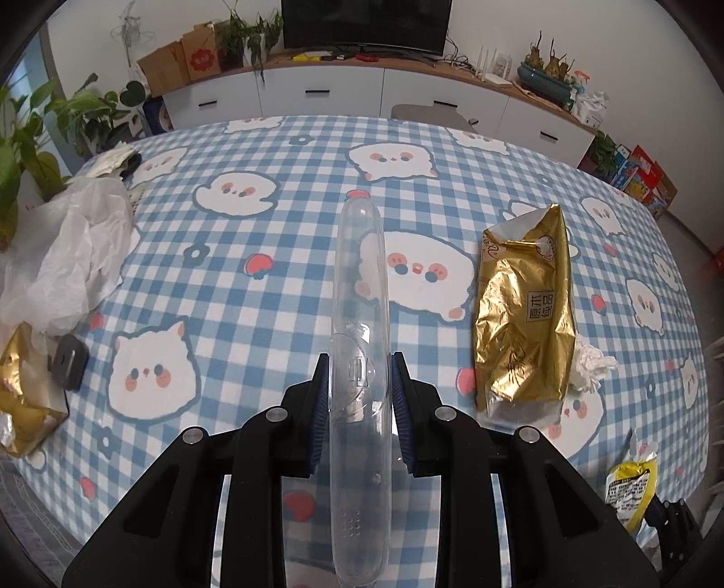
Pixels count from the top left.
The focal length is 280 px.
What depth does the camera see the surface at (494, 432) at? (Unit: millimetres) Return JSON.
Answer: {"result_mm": 72}
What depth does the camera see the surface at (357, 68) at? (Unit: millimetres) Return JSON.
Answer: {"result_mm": 876}
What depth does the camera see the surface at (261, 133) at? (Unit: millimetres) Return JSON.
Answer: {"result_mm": 325}
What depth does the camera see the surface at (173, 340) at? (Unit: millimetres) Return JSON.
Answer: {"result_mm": 185}
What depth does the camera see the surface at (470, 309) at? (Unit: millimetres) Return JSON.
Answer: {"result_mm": 209}
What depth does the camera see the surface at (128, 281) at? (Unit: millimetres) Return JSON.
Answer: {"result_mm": 207}
